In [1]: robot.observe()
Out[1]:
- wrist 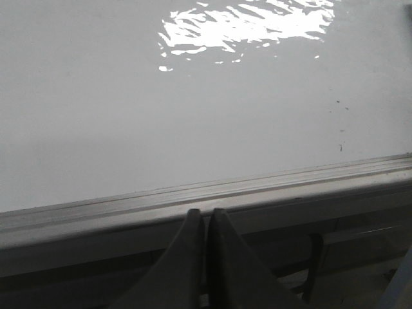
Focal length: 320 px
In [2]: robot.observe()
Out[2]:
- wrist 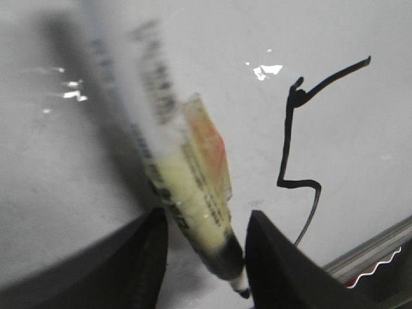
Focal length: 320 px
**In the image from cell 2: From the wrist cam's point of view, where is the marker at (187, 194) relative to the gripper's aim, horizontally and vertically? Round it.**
Left: 1 centimeter and up: 3 centimeters

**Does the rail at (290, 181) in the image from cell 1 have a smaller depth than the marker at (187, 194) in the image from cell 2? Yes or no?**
No

